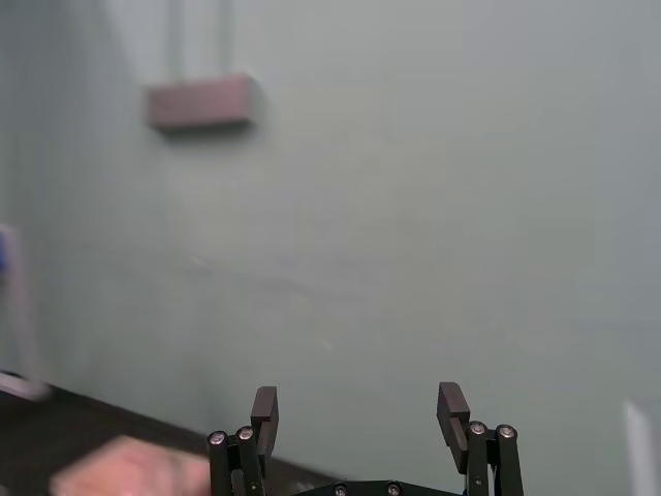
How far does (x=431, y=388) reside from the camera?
71.3cm

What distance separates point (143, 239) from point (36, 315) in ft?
1.60

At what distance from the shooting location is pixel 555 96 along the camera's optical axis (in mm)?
607

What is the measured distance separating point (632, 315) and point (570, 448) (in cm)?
22.9

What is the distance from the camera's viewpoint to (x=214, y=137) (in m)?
0.86

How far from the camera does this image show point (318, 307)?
31.16 inches

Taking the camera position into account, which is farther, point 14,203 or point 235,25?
point 14,203

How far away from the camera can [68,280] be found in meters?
1.08

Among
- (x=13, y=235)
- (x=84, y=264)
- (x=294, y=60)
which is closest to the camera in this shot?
(x=13, y=235)

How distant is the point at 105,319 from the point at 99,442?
23.20 inches

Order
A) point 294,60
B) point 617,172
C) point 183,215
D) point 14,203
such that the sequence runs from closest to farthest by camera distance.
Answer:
point 617,172 → point 294,60 → point 183,215 → point 14,203

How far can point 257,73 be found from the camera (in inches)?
31.70

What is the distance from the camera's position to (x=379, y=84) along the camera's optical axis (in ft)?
2.33

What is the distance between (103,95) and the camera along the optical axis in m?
0.98

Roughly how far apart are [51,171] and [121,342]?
500 mm

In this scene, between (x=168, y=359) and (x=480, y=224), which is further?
(x=168, y=359)

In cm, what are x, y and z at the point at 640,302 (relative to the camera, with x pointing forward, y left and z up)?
(58.1, -44.1, -6.9)

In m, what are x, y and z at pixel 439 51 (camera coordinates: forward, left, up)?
(0.667, -0.173, 0.336)

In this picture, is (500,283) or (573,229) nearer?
(573,229)

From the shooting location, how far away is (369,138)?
0.73m

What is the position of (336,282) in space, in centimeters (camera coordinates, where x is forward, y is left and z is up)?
(77.2, -0.3, -5.3)

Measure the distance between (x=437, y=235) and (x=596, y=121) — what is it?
0.927 feet

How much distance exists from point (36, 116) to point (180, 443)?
1021mm
